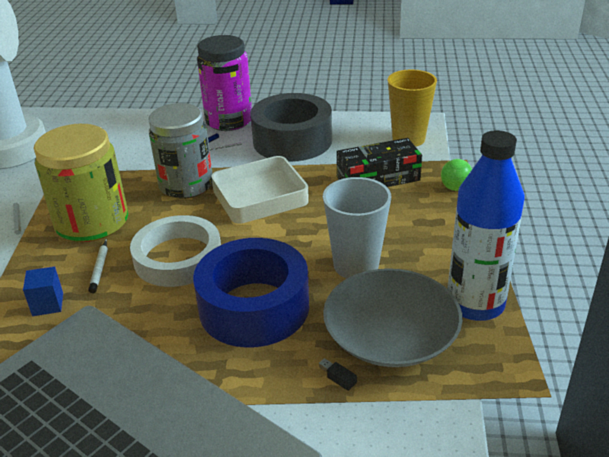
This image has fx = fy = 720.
Input: Tell me how far it is between the cup seen at (356,229) and the ball seen at (454,173). Reply in plain English.
Output: Measured in 3D, the distance from the cup seen at (356,229) to the ball seen at (454,173) is 21.6 cm.
Input: Tell me how far it is between the pen seen at (98,268) and the jar seen at (224,82). Reply in plain English.
Output: Measured in 3D, the distance from the pen seen at (98,268) to the jar seen at (224,82) is 34.5 cm.
Input: Tell me how far it is between the spot at (335,142) and the spot at (417,397). Reply in plain English.
Output: Measured in 3D, the distance from the spot at (335,142) to the spot at (417,397) is 46.6 cm.
Input: Tell me how far it is between the spot at (113,438) and the spot at (365,158). Reply in plain English.
Output: Measured in 3D, the distance from the spot at (113,438) to the spot at (365,158) is 46.4 cm.
Input: Tell me how far it is between the spot at (90,181) and the spot at (294,218). Reply in plain English.
Output: Measured in 3D, the distance from the spot at (90,181) to the spot at (294,218) is 24.1 cm.
Input: What is the depth value of the spot at (417,397)? Reply in plain English.
Output: Looking through the camera, the spot at (417,397) is about 64.4 cm away.
Input: What distance is the cup seen at (356,229) from the camera at? Reply in plain English.
Output: The cup seen at (356,229) has a depth from the camera of 72.6 cm.
Input: Where along the depth axis is the ball seen at (454,173), counting from the camera? Reply in plain English.
Output: The depth of the ball seen at (454,173) is 88.2 cm.
